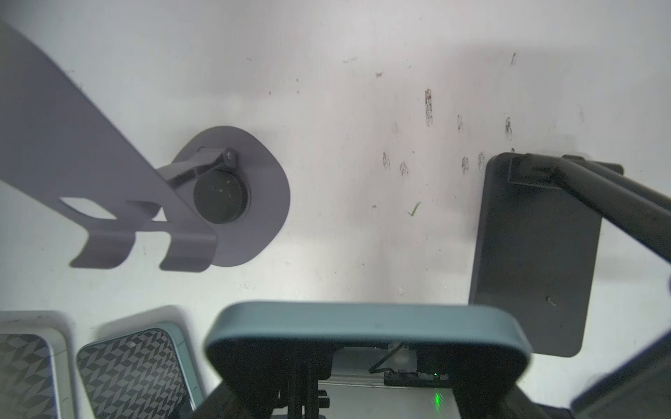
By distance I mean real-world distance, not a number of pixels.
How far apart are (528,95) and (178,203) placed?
203mm

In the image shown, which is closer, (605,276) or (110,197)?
(110,197)

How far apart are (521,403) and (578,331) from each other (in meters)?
0.136

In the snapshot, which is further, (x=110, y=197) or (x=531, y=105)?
(x=531, y=105)

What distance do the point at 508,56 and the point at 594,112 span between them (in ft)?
0.216

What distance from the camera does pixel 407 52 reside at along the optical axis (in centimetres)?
15.5

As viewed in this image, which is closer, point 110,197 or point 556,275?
point 110,197

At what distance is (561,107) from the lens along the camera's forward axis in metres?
0.153

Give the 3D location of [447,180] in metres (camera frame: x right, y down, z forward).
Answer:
(0.058, -0.025, 0.156)

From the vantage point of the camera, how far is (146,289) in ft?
0.535

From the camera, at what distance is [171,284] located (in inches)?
6.39

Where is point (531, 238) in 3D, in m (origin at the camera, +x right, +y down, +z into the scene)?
(0.108, 0.010, 0.149)

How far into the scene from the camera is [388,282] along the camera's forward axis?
0.158 metres

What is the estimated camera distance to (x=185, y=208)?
90 mm

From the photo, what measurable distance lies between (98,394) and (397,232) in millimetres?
226

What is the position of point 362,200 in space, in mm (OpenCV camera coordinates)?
(2, -13, 157)

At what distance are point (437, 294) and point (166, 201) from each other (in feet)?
0.499

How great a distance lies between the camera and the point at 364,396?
160mm

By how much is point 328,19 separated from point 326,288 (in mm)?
170

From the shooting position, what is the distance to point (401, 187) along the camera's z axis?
157 mm

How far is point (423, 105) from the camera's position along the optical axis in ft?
0.509
